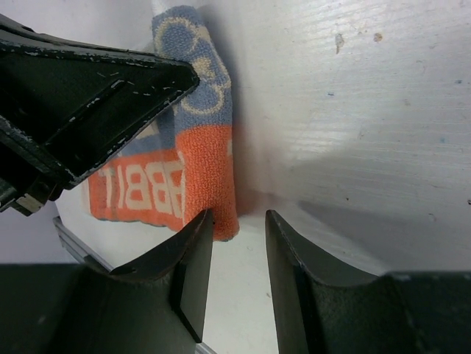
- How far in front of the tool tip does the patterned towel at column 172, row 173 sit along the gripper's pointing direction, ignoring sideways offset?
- 5.3 cm.
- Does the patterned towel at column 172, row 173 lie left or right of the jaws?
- Left.
